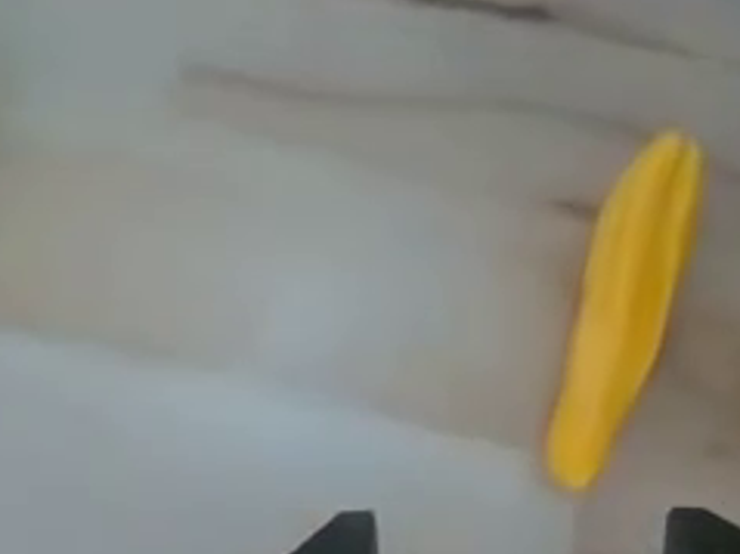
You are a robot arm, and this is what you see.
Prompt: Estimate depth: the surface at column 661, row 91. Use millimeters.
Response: 192 millimeters

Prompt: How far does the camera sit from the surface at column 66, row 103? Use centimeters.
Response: 19.0 centimeters

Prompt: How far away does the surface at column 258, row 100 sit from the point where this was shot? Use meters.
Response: 0.190 meters

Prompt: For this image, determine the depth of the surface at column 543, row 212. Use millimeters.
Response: 185 millimeters

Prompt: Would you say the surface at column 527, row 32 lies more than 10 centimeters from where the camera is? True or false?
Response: true

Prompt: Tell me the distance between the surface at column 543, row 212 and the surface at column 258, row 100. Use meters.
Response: 0.056 meters

